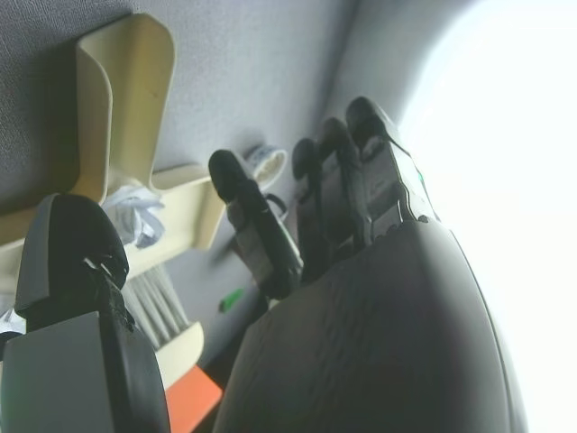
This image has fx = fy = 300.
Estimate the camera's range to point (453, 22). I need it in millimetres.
211 millimetres or so.

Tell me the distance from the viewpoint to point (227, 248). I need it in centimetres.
35 centimetres from the camera.

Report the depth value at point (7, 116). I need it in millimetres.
It's roughly 103 millimetres from the lens.

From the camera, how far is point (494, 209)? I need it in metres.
About 0.29 metres from the camera.

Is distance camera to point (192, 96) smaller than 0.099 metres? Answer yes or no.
No

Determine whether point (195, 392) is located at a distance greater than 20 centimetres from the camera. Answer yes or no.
Yes

